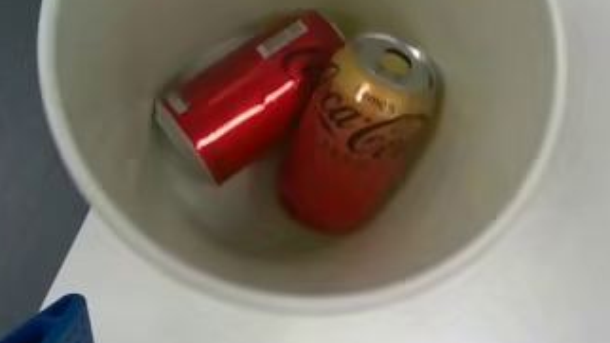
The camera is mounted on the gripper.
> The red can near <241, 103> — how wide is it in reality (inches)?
2.4 in
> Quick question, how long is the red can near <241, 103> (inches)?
4.6 in
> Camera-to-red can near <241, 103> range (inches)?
17.1 in
